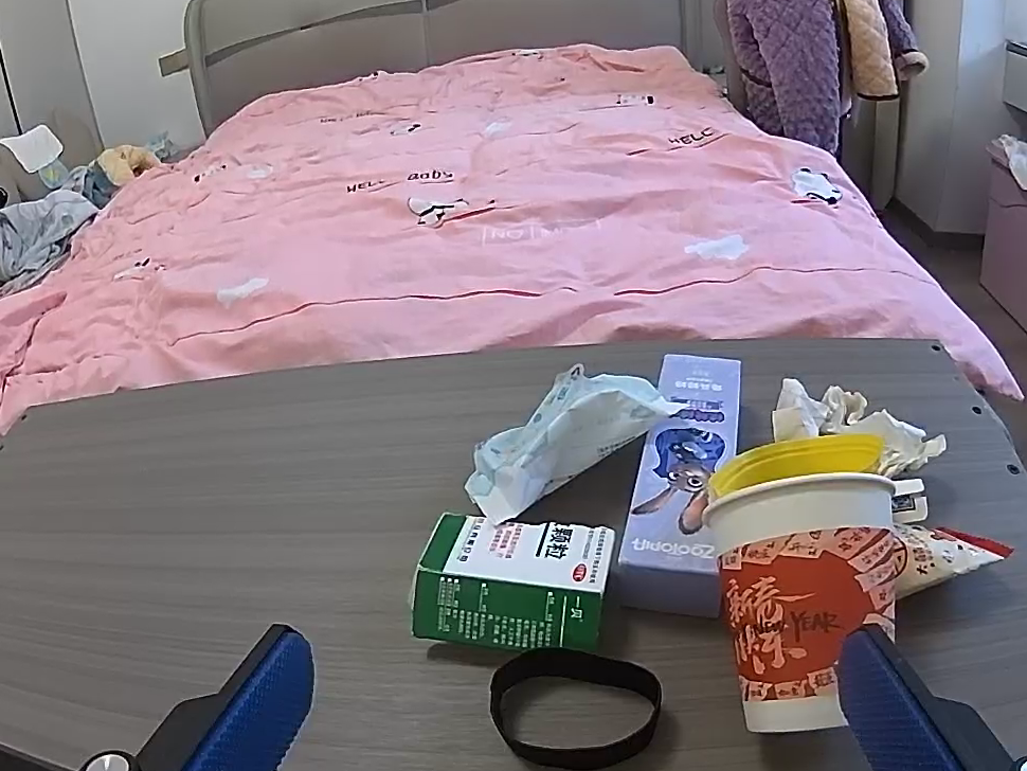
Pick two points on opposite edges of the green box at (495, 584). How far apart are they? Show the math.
Physical size ≈ 7.9 cm
Opposite edges: (413, 577), (604, 594)
Size in pixels = √((604 − 413)² + (594 − 577)²) = 192 px
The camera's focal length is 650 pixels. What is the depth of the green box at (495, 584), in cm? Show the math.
Distance = focal length × physical size ÷ size in pixels = 650 × 7.9 ÷ 192 = 26.7 cm
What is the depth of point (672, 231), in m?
0.766
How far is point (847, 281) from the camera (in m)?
0.645
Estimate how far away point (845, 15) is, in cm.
115.7
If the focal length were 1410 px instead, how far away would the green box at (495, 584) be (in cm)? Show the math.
Distance = focal length × physical size ÷ size in pixels = 1410 × 7.9 ÷ 192 = 58.0 cm
